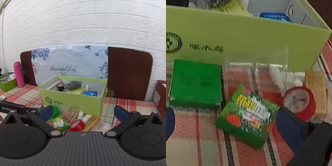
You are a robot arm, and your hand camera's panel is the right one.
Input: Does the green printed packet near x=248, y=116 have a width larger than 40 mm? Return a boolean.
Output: True
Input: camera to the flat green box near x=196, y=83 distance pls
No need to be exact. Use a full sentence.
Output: The flat green box near x=196, y=83 is at a depth of 264 mm.
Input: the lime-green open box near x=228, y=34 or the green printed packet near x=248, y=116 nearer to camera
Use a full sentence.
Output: Of the lime-green open box near x=228, y=34 and the green printed packet near x=248, y=116, the one in front from the camera's view is the green printed packet.
